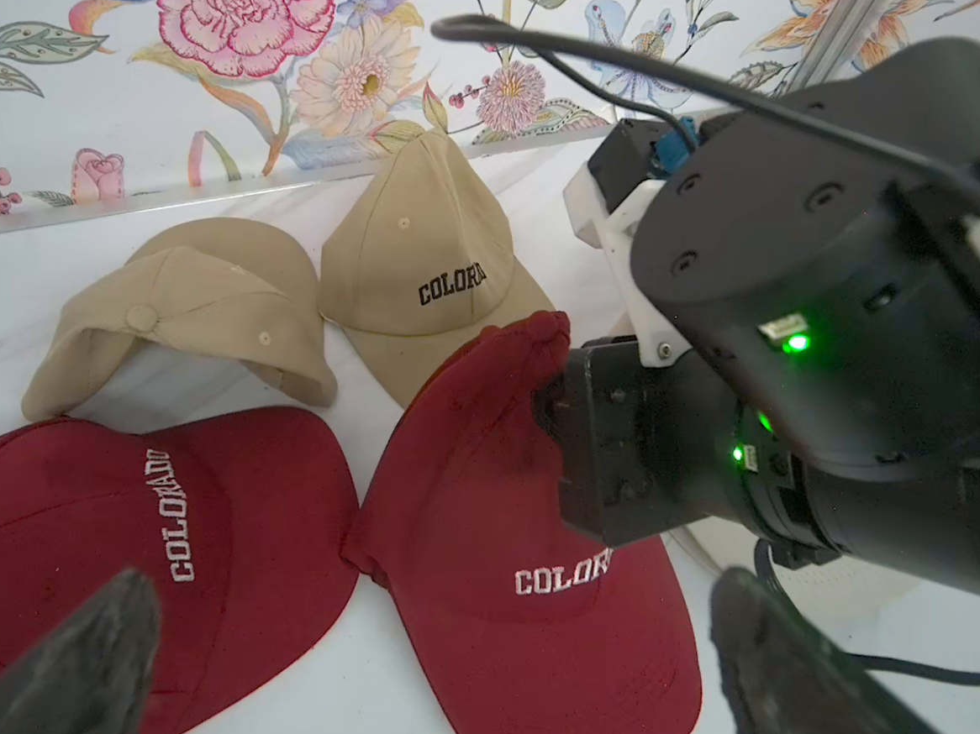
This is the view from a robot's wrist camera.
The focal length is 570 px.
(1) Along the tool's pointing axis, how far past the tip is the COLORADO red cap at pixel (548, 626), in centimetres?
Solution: About 12.4 centimetres, forward only.
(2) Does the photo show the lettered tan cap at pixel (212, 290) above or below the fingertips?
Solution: The lettered tan cap at pixel (212, 290) appears above the fingertips in the photo.
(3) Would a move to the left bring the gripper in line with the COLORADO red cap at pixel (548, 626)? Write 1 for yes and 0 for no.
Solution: 0
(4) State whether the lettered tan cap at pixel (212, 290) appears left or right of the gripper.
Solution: I'd say left.
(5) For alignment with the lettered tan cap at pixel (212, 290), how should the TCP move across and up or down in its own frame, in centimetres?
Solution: To center the lettered tan cap at pixel (212, 290) on the tool axis, the gripper moves 14.1 centimetres to the left and 7.7 centimetres down.
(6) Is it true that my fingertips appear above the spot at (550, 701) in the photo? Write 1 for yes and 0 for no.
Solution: 1.
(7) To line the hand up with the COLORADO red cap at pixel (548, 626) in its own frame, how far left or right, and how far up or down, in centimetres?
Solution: In the gripper's own frame, pointing the fingers straight at the COLORADO red cap at pixel (548, 626) calls for a shift of 5.8 centimetres to the right and 19.3 centimetres down.
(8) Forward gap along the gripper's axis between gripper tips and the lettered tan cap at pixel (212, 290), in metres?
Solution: The lettered tan cap at pixel (212, 290) is 0.254 metres ahead.
